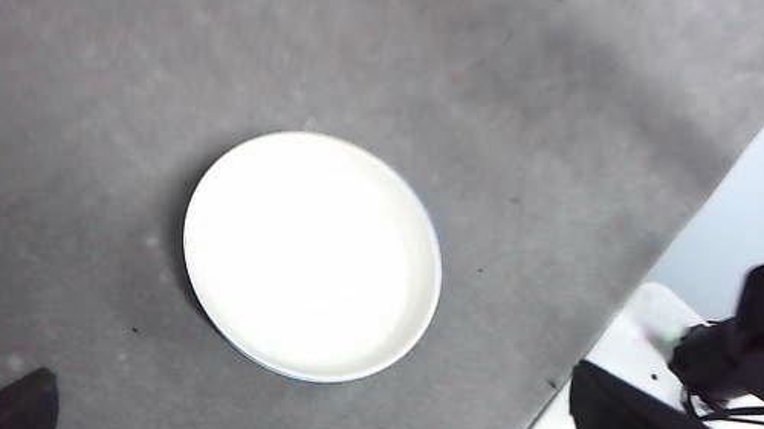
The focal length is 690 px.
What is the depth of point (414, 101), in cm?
64.5
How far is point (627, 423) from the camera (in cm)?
10.0
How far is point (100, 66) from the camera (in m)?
0.578
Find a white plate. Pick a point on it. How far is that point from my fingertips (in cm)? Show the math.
Where the fingertips would meet: at (322, 383), depth ≈ 12.3 cm
White plate: at (310, 243), depth ≈ 55.1 cm
Forward = object depth - fingertip depth = 55.1 - 12.3 = 42.8 cm
Right of the fingertips ≈ -0.6 cm
Down from the fingertips ≈ -0.9 cm
Straight-line distance = √(forward² + right² + down²) = √(42.8² + (-0.6)² + (-0.9)²) = 42.8 cm
